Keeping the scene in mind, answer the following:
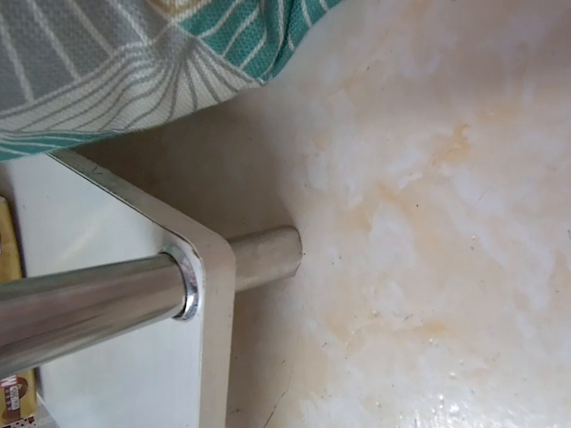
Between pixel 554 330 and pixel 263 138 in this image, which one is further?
pixel 263 138

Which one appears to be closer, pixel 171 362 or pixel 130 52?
pixel 130 52

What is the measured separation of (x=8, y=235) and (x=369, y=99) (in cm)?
27.1

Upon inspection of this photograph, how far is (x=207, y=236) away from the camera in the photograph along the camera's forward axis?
0.183 m

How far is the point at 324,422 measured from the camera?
8.87 inches

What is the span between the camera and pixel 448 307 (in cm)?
16.3

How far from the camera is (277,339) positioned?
248 millimetres

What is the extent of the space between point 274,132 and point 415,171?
8.7 cm

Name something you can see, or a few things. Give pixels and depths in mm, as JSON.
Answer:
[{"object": "floor", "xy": [540, 216], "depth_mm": 134}]

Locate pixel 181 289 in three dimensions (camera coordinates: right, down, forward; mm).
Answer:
(-41, 29, 178)

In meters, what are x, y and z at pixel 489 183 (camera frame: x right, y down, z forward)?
(0.078, -0.011, 0.146)

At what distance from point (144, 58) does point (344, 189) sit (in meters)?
0.093

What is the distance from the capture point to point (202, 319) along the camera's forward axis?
0.178 metres

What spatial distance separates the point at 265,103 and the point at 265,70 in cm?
2.9

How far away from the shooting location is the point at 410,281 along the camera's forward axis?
0.176 m

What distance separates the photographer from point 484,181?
14.8cm

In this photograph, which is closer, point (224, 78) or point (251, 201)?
point (224, 78)

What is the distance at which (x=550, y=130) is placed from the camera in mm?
129
